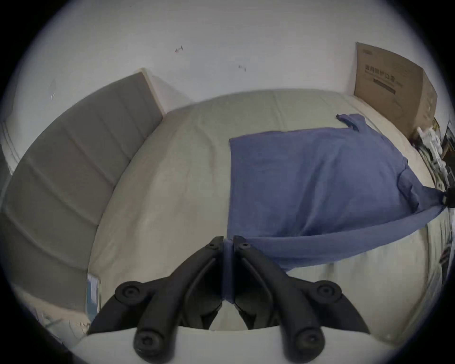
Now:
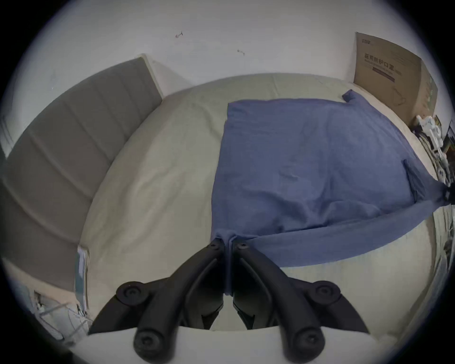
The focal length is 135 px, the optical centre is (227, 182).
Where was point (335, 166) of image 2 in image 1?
[333, 208]
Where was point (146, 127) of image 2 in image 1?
[148, 149]
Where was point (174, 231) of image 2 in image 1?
hidden
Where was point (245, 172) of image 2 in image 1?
[249, 217]
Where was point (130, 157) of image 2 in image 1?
[135, 184]
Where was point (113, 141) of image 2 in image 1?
[116, 164]
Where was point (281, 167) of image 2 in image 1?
[282, 213]
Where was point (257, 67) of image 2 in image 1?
[258, 84]
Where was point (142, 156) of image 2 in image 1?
[147, 186]
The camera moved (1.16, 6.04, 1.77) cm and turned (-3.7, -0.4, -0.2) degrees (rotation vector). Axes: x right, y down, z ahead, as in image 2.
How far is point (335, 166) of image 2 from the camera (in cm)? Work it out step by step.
Match in image 1: (333, 208)
Lens distortion: too large to triangulate
Depth ≈ 16.9 cm
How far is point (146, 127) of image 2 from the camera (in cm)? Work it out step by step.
Match in image 1: (148, 149)
Lens distortion: too large to triangulate
Depth ≈ 46.9 cm
